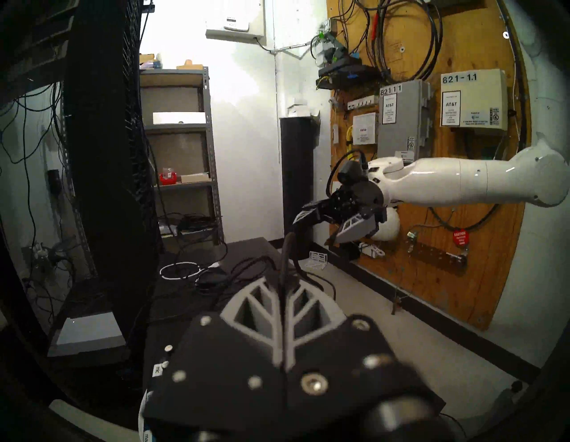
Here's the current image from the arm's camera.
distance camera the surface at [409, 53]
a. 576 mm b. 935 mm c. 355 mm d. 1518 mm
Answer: b
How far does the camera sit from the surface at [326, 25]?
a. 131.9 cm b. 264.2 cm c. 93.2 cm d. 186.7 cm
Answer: a
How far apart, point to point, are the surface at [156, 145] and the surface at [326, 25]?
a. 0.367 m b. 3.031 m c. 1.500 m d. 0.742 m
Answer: c
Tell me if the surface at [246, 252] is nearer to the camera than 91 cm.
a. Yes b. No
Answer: a
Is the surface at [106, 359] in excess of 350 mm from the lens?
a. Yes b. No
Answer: a
